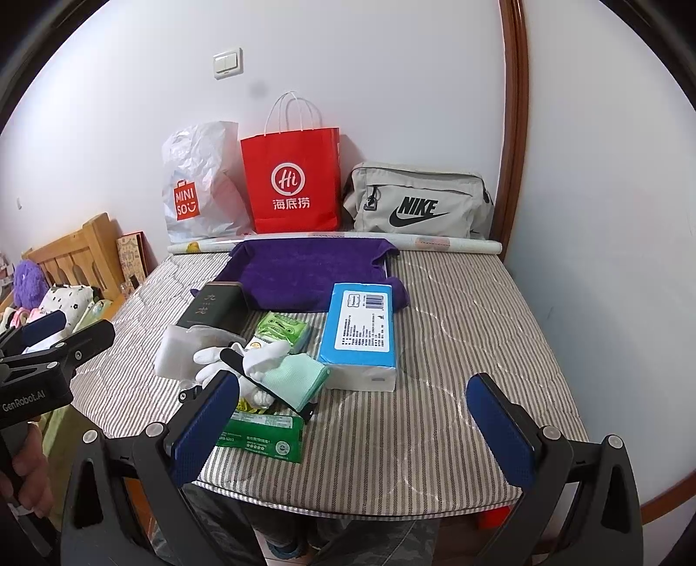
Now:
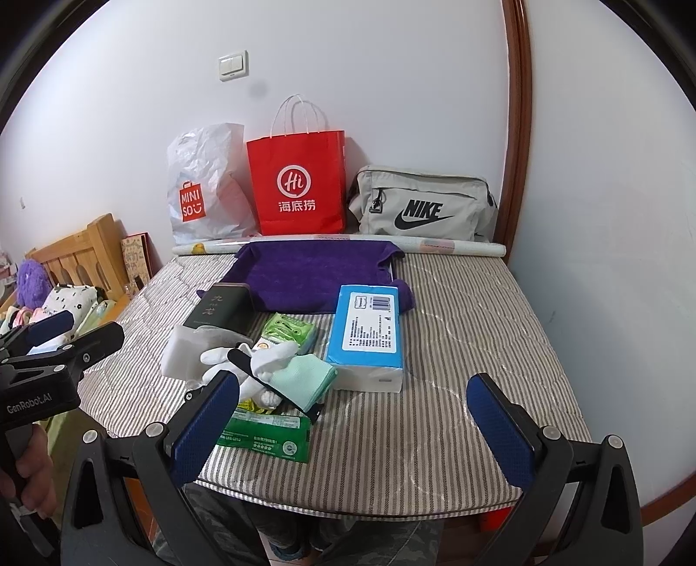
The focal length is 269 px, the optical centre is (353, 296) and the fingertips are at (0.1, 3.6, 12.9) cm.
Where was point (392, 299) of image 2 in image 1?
[386, 297]
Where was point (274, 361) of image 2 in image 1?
[267, 360]
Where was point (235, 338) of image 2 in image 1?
[228, 338]
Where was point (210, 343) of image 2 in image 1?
[203, 343]
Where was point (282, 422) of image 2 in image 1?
[275, 422]
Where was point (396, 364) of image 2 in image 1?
[389, 363]
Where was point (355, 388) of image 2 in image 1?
[348, 387]
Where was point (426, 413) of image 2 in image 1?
[419, 413]
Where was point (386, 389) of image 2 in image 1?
[380, 388]
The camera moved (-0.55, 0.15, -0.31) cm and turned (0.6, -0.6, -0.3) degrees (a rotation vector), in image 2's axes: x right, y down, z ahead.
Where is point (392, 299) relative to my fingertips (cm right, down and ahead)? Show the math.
Match in image 1: (386, 297)
Lens distortion: small
Corrected for the turn = (386, 297) rotated by (-0.6, 0.6, 0.3) degrees = (389, 300)
Shift in x = 389 - 392 = -3 px, too small to triangulate
Estimated depth ≈ 38.8 cm
Right of the camera = (x - centre x) × depth / focal length = (392 - 353) × 38.8 / 269 = 5.6 cm
Down from the camera = (y - centre y) × depth / focal length = (299 - 296) × 38.8 / 269 = 0.4 cm
From the fingertips = (right, down, depth) - fingertips = (5.6, 0.4, 38.8) - (0.1, 3.6, 12.9) = (5.5, -3.2, 25.9) cm
If I closed now, would that point be between the fingertips? no
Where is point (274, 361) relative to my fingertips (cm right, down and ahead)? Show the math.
Match in image 1: (267, 360)
Lens distortion: small
Corrected for the turn = (267, 360) rotated by (-0.6, 0.6, 0.3) degrees = (270, 362)
Shift in x = 270 - 274 = -4 px, too small to triangulate
Estimated depth ≈ 28.9 cm
Right of the camera ≈ -8.9 cm
Down from the camera ≈ 7.4 cm
From the fingertips = (right, down, depth) - fingertips = (-8.9, 7.4, 28.9) - (0.1, 3.6, 12.9) = (-9.0, 3.8, 16.0) cm
If I closed now, would that point be between the fingertips? no
